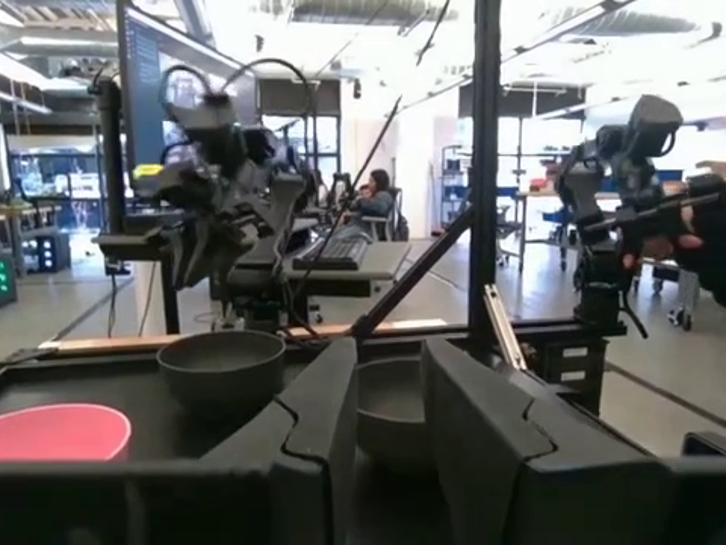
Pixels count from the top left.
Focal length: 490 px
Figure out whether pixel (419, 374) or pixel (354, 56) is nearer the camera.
Pixel (419, 374)
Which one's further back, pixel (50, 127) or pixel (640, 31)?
Pixel (50, 127)
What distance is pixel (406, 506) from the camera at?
0.4 m
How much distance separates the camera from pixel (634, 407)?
2.7 m
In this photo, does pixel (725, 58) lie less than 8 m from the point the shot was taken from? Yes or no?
Yes
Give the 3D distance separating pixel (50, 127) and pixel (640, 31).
6.4 m
